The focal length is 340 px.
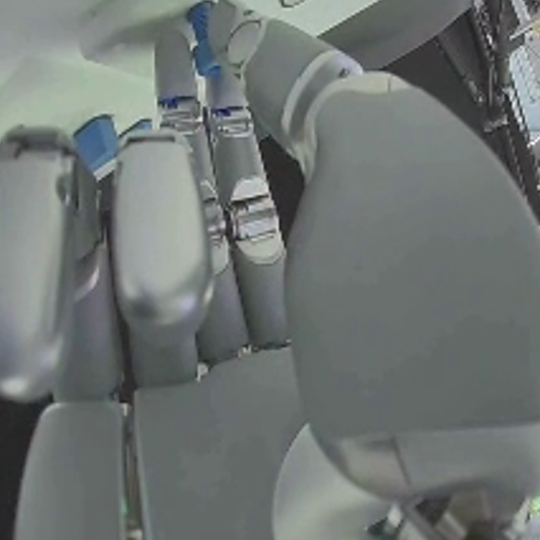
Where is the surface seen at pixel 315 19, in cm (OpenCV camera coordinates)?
(2.7, -12.3, 18.4)

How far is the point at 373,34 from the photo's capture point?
309mm

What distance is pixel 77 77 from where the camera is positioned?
0.12 meters

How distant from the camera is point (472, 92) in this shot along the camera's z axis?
57.4 centimetres

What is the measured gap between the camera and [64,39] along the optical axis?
0.09 m

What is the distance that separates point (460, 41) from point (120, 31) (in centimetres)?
72.0

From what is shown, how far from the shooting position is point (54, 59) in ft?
0.33

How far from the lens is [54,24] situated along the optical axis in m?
0.08

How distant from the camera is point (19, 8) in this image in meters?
0.07

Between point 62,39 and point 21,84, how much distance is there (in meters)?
0.03

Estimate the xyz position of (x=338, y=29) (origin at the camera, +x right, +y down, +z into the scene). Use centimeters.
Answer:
(5.3, -15.1, 23.7)

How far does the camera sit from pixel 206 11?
11.0 centimetres

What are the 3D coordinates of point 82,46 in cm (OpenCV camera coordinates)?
(-6.9, -5.8, 10.1)

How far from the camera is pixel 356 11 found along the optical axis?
211mm
